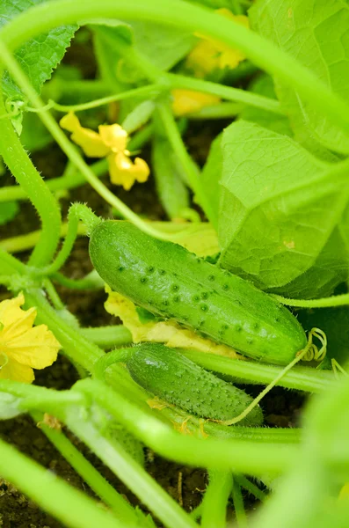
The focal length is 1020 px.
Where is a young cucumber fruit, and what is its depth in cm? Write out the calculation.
Location: (193, 292)
Opposite edges: (90, 239), (301, 348)
Size in the image = √((301 − 90)² + (348 − 239)²) = 237 px
Physical size ≈ 9.8 cm
Distance = focal length × physical size / size in the image = 1020 × 9.8 / 237 = 42.2 cm
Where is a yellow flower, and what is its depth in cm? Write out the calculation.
Location: (109, 149)
Opposite edges: (64, 115), (146, 180)
Size in the image = √((146 − 64)² + (180 − 115)²) = 105 px
Physical size ≈ 4.9 cm
Distance = focal length × physical size / size in the image = 1020 × 4.9 / 105 = 47.6 cm
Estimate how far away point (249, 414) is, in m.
0.420
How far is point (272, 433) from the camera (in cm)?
41.5
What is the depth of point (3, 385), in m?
0.384
